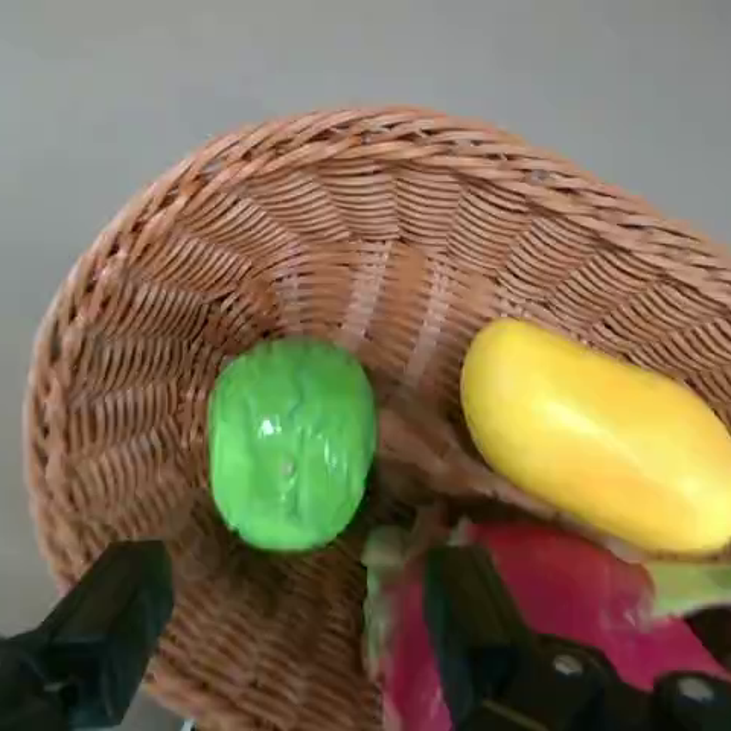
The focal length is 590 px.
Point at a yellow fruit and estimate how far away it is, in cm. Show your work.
Location: (599, 434)
Edges: (571, 513), (634, 368)
Span in pixels = √((634 - 571)² + (513 - 368)²) = 158 px
Real span ≈ 5.8 cm
Distance from the camera = focal length · real span / span in pixels = 590 · 5.8 / 158 = 21.7 cm
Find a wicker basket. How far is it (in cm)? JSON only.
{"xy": [378, 232], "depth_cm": 24.4}
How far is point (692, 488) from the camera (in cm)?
20.6
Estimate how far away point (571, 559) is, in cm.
20.2
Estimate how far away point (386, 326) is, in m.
0.26
